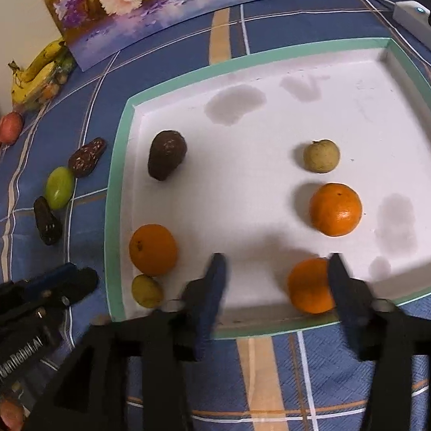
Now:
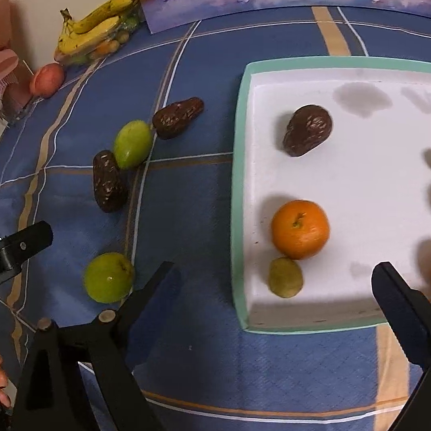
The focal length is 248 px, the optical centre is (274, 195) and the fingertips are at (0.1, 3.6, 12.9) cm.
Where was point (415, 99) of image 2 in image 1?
[296, 88]
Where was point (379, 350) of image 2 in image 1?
[242, 361]
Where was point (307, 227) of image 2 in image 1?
[147, 250]
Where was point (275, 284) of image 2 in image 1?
[136, 298]
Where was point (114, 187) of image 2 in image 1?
[48, 226]
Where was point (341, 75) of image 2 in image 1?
[214, 84]
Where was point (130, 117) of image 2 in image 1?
[61, 161]
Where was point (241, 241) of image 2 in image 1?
[116, 264]
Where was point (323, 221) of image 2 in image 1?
[169, 242]
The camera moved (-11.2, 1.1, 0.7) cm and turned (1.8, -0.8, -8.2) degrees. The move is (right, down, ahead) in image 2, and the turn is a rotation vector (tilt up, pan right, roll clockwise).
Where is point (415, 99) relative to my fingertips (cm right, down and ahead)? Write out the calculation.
In image 1: (296, 88)
Lens distortion: too large to triangulate
Estimated depth ~ 21.9 cm
Right of the camera ~ 15.1 cm
Down from the camera ~ -10.3 cm
From the fingertips = (right, down, depth) - fingertips = (15.1, -10.3, 21.9) - (0.1, 3.6, 12.9) = (15.0, -13.9, 9.0) cm
Between the fingers? no
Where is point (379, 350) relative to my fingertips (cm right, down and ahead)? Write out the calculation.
In image 1: (242, 361)
Lens distortion: too large to triangulate
Estimated depth ~ 13.8 cm
Right of the camera ~ 7.4 cm
Down from the camera ~ 10.9 cm
From the fingertips = (right, down, depth) - fingertips = (7.4, 10.9, 13.8) - (0.1, 3.6, 12.9) = (7.3, 7.3, 0.9) cm
Between the fingers? no
